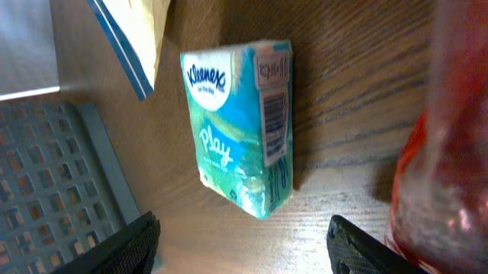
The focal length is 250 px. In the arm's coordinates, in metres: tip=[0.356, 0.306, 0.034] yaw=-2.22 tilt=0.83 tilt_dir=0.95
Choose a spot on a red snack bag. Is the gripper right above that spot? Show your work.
Red snack bag: at (438, 227)
Going straight down, the gripper lands at: (284, 197)
Gap right in the image ≈ 0.052 m
Gap up in the image ≈ 0.011 m (as if seen from straight overhead; perspective puts the point's pixel below the landing spot)
Image right, in the arm's axes = (cos(yaw), sin(yaw)) = (cos(-2.22), sin(-2.22)) = (-0.605, -0.797)
Image up, in the arm's axes = (-sin(yaw), cos(yaw)) = (0.797, -0.605)
Move = gap right · image right + gap up · image up = 0.052 · (-0.605, -0.797) + 0.011 · (0.797, -0.605) = (-0.023, -0.048) m
New position = tip + move = (0.356, 0.306) + (-0.023, -0.048) = (0.333, 0.258) m
Length of the move = √((-0.023)² + (-0.048)²) = 0.053 m
Lined up (within 0.02 m)? 0.053 ≥ 0.02, so no
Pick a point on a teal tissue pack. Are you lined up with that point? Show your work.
Teal tissue pack: at (236, 75)
Going straight down, the gripper lands at: (284, 197)
Gap right in the image ≈ -0.018 m
Gap up in the image ≈ 0.052 m
Image right, in the arm's axes = (cos(yaw), sin(yaw)) = (cos(-2.22), sin(-2.22)) = (-0.605, -0.797)
Image up, in the arm's axes = (-sin(yaw), cos(yaw)) = (0.797, -0.605)
Move = gap right · image right + gap up · image up = -0.018 · (-0.605, -0.797) + 0.052 · (0.797, -0.605) = (0.052, -0.017) m
New position = tip + move = (0.356, 0.306) + (0.052, -0.017) = (0.408, 0.289) m
Length of the move = √(0.052² + (-0.017)²) = 0.055 m
Lined up (within 0.02 m)? 0.055 ≥ 0.02, so no
